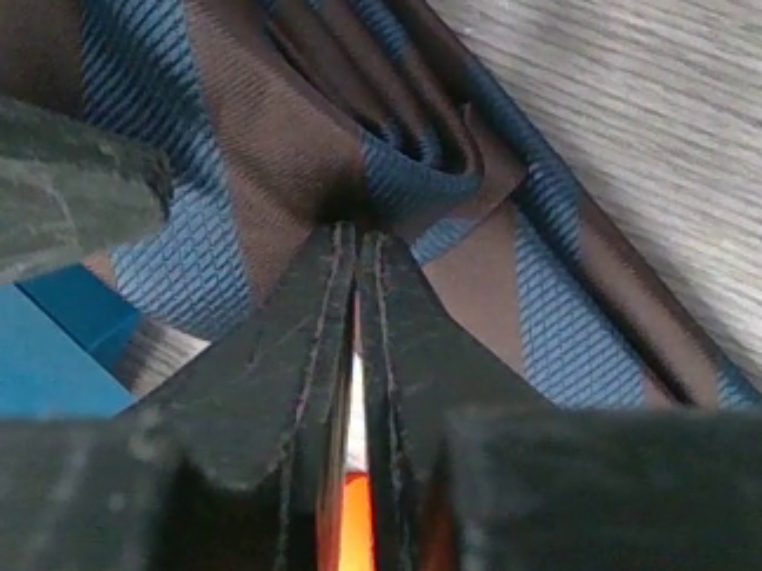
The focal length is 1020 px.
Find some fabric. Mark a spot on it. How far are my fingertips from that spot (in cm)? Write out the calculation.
Where the fingertips would meet: at (351, 252), depth: about 14.9 cm
Fabric: at (182, 5), depth: about 12.8 cm
Ahead = object depth - fingertip depth = 12.8 - 14.9 = -2.1 cm
Right of the fingertips: about -2.1 cm
Down from the fingertips: about -3.3 cm
Straight-line distance = sqrt(ahead^2 + right^2 + down^2) = sqrt((-2.1)^2 + (-2.1)^2 + (-3.3)^2) = 4.4 cm
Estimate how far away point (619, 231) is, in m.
0.162
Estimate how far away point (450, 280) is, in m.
0.159
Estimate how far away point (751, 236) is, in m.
0.155
